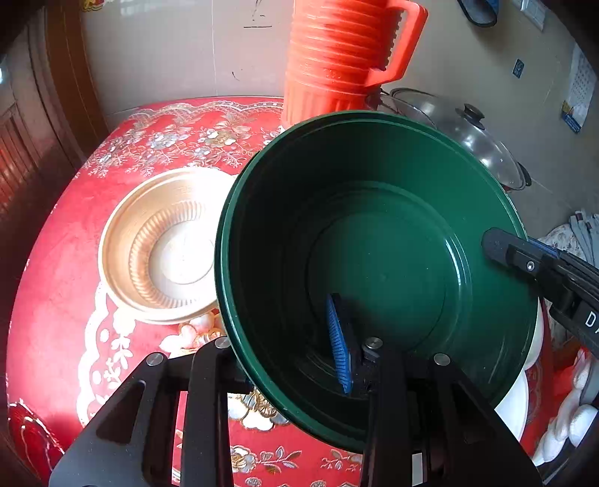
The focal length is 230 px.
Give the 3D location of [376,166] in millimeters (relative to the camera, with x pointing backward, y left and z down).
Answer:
(-148, -56, -55)

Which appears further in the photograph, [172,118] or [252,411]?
[172,118]

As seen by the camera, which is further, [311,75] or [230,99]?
[230,99]

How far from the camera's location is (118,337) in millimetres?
152

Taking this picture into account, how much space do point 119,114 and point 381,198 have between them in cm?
66.2

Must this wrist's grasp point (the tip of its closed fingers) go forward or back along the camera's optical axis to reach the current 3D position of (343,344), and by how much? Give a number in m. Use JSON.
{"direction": "back", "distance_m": 0.050}

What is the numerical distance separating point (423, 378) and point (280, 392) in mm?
48

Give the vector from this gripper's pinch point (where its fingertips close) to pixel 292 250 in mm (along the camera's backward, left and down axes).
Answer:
(-7, 2, -32)

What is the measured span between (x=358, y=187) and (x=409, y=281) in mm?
75

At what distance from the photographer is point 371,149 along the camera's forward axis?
0.14 metres

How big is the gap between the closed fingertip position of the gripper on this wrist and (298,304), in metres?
0.003

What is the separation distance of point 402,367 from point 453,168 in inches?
5.37

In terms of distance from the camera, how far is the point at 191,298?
0.599ft

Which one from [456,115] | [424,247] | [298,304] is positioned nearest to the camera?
[298,304]

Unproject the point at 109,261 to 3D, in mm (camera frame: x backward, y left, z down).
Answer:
(-148, 158, 14)

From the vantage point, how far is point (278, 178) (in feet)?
0.37

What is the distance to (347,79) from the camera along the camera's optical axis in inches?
7.63

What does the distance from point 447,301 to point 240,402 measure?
0.17 metres

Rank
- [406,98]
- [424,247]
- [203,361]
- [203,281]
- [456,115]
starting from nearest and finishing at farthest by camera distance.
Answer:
[203,361], [424,247], [203,281], [456,115], [406,98]

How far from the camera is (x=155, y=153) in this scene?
0.29 meters

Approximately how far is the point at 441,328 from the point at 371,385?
10.2 centimetres

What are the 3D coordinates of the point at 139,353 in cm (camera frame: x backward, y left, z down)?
(-14.9, 13.7, 9.4)

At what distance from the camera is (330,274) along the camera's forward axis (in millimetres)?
139

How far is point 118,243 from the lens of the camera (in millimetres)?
164

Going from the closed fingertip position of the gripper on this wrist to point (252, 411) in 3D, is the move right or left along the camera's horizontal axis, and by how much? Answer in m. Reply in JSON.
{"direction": "left", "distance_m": 0.033}

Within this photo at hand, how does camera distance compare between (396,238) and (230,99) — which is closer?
(396,238)

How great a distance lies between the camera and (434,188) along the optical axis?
14.6 centimetres
